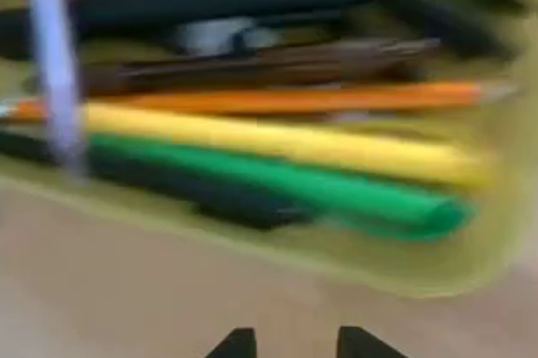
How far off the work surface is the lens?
It's 7.6 in up.
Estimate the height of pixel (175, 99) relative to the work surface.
It's 0.6 in up.
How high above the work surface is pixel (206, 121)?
It's 0.8 in up.
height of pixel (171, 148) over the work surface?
Its height is 0.8 in.
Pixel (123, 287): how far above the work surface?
It's 0.0 in up.
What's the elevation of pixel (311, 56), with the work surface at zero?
It's 0.6 in up.
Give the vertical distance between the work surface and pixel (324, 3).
It's 0.6 in up.
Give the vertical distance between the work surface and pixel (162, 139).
It's 0.8 in up.
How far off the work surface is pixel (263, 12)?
Its height is 0.7 in.
